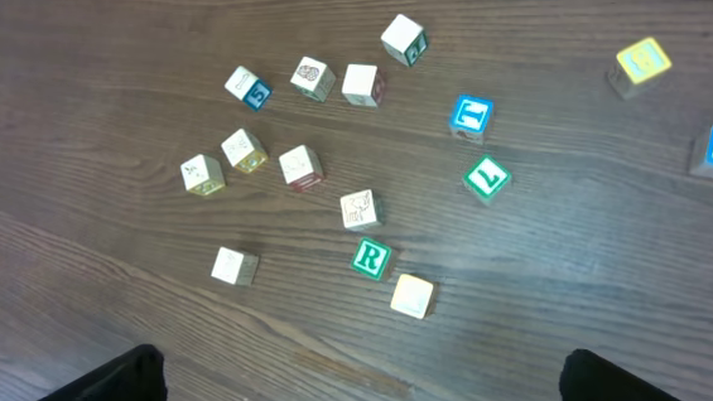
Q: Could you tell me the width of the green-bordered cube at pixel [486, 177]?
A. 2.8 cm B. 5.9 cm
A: A. 2.8 cm
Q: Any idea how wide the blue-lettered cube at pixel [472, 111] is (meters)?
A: 0.031 m
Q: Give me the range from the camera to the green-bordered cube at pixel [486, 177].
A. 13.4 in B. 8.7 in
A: A. 13.4 in
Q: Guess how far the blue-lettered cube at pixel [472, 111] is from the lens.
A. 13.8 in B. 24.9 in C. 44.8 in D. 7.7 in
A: A. 13.8 in
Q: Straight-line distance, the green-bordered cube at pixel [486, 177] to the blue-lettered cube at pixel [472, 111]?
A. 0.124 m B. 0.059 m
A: B. 0.059 m
